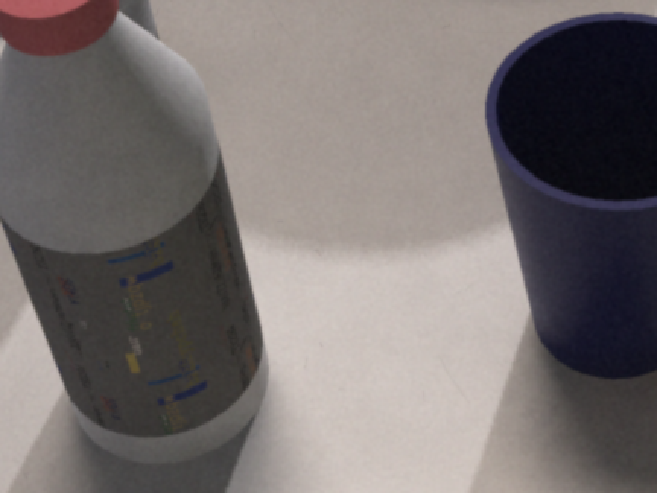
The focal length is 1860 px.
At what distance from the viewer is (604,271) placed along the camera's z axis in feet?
1.692

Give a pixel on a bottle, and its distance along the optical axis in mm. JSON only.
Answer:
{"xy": [117, 209], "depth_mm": 476}

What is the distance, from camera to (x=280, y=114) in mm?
652

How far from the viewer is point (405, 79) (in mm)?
657

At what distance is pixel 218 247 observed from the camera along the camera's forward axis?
0.514 metres

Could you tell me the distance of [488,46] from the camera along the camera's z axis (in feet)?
2.173

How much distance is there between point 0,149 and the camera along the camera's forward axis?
1.566 feet

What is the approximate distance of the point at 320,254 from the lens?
612 mm

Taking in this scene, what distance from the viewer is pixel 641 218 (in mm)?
491
